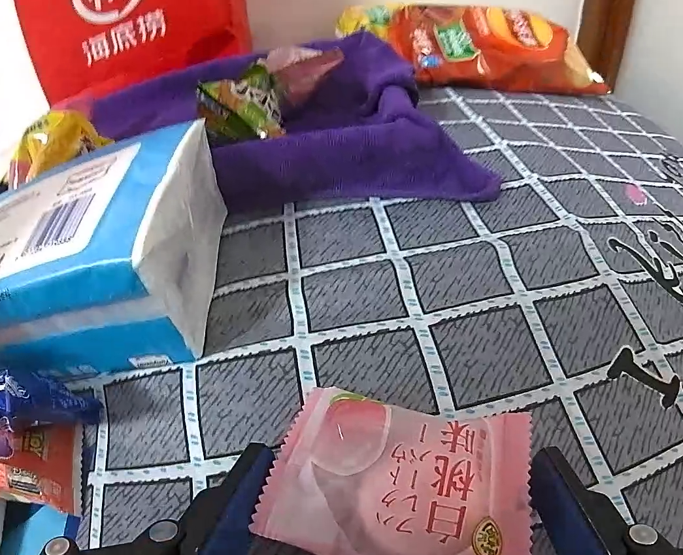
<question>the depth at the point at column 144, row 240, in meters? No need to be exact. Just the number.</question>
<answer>0.11</answer>
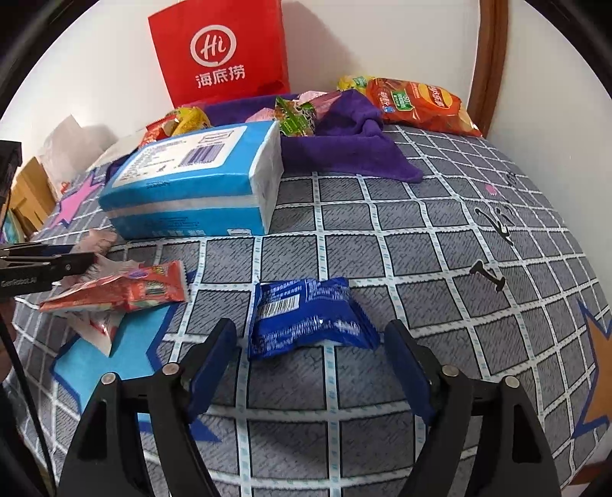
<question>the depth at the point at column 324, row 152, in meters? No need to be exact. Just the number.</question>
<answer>0.20</answer>
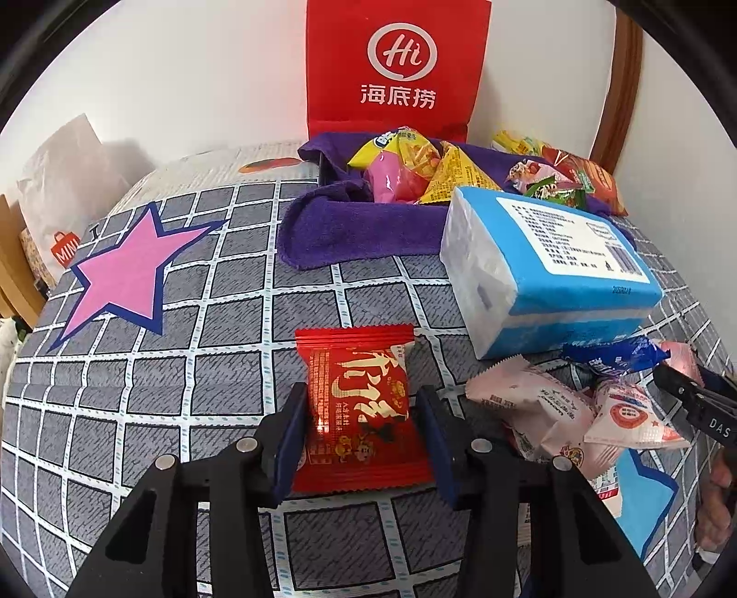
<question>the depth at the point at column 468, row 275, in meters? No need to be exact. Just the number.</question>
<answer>0.15</answer>
